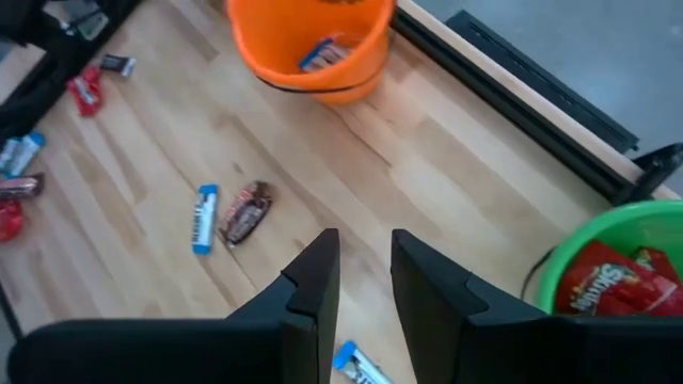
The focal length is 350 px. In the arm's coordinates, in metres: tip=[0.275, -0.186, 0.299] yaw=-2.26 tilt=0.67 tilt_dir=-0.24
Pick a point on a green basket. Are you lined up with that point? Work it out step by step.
Green basket: pixel (648, 220)
Where the gripper would land if it went straight down: (437, 265)
Gap right in the image ~ 0.155 m
Gap up in the image ~ 0.028 m
Image right, in the arm's axes = (cos(yaw), sin(yaw)) = (cos(-2.26), sin(-2.26)) = (-0.636, -0.772)
Image up, in the arm's axes = (-sin(yaw), cos(yaw)) = (0.772, -0.636)
Move = gap right * image right + gap up * image up = 0.155 * (-0.636, -0.772) + 0.028 * (0.772, -0.636) = (-0.077, -0.137) m
Goal = tip + move = (0.275, -0.186) + (-0.077, -0.137) = (0.198, -0.323) m
Distance to move = sqrt((-0.077)**2 + (-0.137)**2) = 0.157 m
Lined up (within 0.02 m)? 0.157 >= 0.02, so no
